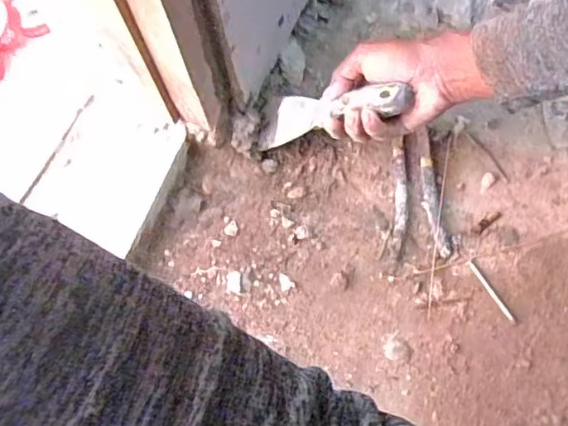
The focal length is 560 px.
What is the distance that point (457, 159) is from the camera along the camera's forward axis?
628 millimetres

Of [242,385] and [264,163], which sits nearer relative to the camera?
[242,385]

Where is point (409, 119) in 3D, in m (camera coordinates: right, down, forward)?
(0.115, -0.086, 0.510)

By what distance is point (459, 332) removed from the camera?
0.56 metres

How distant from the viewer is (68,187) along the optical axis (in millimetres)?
611

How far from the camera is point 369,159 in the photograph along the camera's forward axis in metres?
0.64

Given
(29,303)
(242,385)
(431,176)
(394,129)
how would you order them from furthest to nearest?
1. (431,176)
2. (394,129)
3. (242,385)
4. (29,303)

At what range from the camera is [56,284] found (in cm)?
11.9

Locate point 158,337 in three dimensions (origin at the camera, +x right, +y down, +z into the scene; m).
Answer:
(-0.029, 0.029, 0.133)

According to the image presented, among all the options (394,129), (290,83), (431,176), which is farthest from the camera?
(290,83)

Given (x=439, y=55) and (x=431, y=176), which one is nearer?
(x=439, y=55)

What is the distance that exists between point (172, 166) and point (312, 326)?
0.23m

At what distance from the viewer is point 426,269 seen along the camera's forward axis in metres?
0.58

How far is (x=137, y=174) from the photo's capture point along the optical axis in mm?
617

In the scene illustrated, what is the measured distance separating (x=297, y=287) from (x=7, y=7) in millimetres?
468

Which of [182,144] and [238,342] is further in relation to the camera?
[182,144]

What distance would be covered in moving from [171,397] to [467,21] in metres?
0.68

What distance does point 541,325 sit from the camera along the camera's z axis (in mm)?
552

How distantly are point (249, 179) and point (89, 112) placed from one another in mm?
190

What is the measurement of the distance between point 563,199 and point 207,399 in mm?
573

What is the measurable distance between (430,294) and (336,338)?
0.350 feet

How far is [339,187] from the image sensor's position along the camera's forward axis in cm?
62.7

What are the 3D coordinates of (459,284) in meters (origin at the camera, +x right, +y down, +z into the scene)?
(0.181, 0.073, 0.571)
